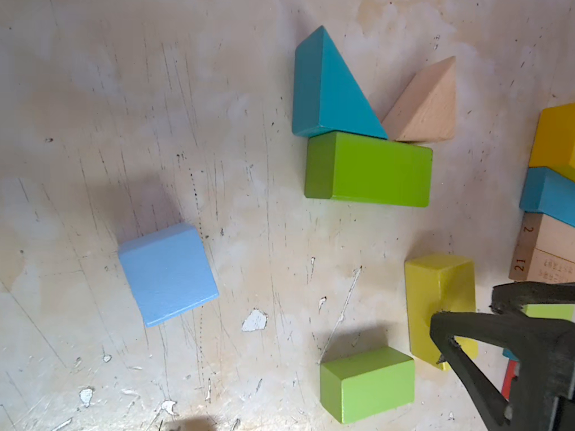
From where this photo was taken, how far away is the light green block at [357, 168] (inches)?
7.1 inches
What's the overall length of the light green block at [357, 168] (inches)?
2.6 inches
